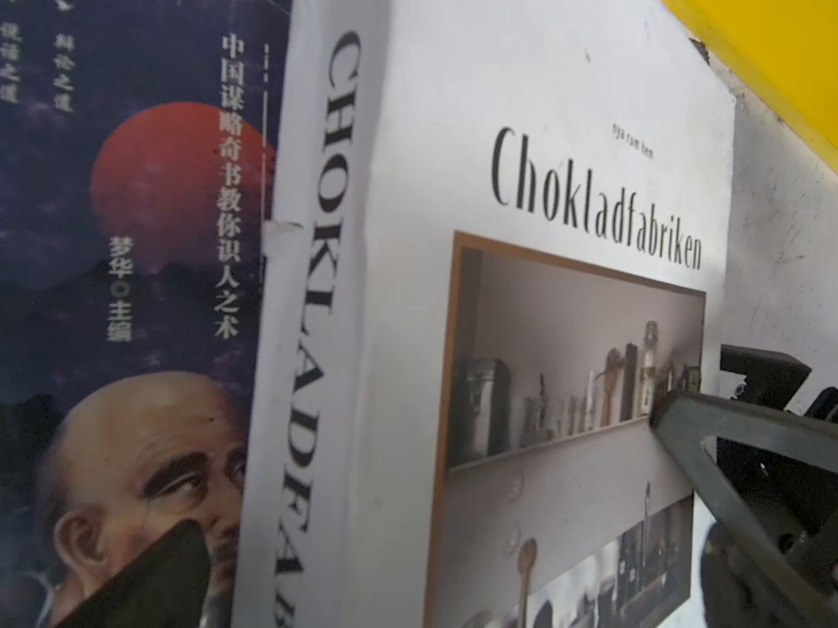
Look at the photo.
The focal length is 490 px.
Q1. If you index the photo as a matrix with rows counted from the top, does the large white book seen at (494, 235) sit in a later row than the navy book seen at (28, 66)?
A1. yes

Q2. If the camera were pointing due north, would the navy book seen at (28, 66) be east or west of the large white book seen at (494, 235)?
A2. west

Q3. After a 90-degree counterclockwise rotation of the image, is the navy book seen at (28, 66) positioned below or above the large white book seen at (494, 235)?
A3. below

